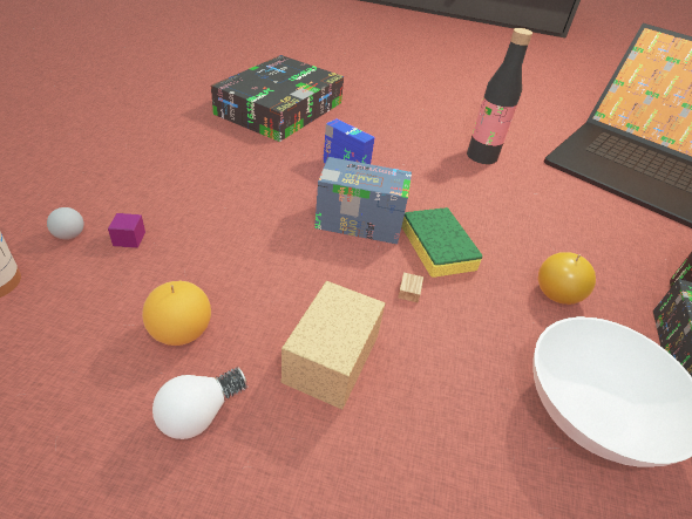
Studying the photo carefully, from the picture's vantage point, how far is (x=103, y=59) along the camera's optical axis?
1.09m

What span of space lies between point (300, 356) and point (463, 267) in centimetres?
29.7

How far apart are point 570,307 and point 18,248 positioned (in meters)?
0.73

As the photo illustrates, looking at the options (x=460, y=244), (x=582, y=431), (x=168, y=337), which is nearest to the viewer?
(x=582, y=431)

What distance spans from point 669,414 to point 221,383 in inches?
18.39

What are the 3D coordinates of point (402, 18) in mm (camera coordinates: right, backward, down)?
(182, -1535, -771)

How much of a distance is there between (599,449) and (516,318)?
0.21 meters

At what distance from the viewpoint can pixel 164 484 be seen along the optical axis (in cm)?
43.8

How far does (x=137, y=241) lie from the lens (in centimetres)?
65.0

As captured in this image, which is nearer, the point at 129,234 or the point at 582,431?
the point at 582,431

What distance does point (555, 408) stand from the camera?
1.544ft

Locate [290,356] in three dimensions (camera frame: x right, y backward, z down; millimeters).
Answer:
(-56, -486, 97)

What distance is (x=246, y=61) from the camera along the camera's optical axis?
45.54 inches

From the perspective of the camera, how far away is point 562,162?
0.92 m

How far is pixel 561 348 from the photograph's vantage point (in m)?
0.57

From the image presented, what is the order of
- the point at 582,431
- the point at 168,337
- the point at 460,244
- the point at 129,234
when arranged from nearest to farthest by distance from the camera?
the point at 582,431, the point at 168,337, the point at 129,234, the point at 460,244

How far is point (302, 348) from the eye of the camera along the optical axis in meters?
0.48

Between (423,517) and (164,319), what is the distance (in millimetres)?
315

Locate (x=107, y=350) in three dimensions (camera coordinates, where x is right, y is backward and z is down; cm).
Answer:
(-26.2, -53.3, 10.0)

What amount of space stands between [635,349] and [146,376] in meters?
0.54

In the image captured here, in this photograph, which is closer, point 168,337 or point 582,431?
point 582,431

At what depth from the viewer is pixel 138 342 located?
0.55 m
